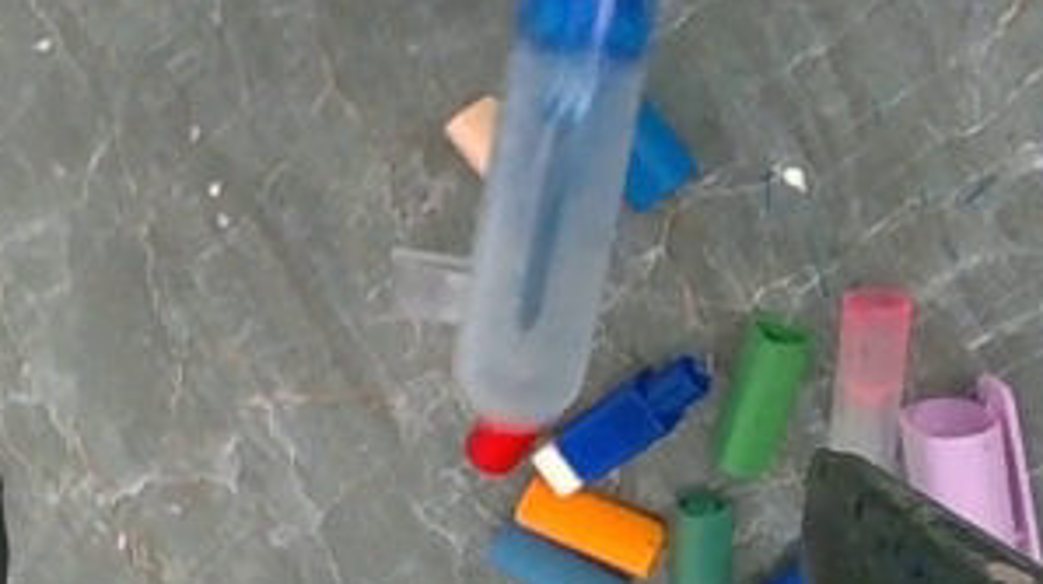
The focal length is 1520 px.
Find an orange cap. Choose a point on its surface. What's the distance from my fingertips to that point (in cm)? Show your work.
Where the fingertips would meet: at (399, 491), depth ≈ 14.9 cm
Orange cap: at (586, 522), depth ≈ 31.7 cm
Forward = object depth - fingertip depth = 31.7 - 14.9 = 16.8 cm
Right of the fingertips ≈ 3.7 cm
Down from the fingertips ≈ 2.8 cm
Distance = √(forward² + right² + down²) = √(16.8² + 3.7² + 2.8²) = 17.4 cm
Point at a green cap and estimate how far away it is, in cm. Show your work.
Location: (771, 365)
Edge pixels: (735, 479), (785, 318)
Size in pixels = √((785 - 735)² + (479 - 318)²) = 169 px
Physical size ≈ 3.3 cm
Depth = focal length · physical size / size in pixels = 1520 · 3.3 / 169 = 29.7 cm
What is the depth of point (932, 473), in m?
0.269
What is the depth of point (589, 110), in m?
0.124
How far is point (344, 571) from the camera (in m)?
0.360
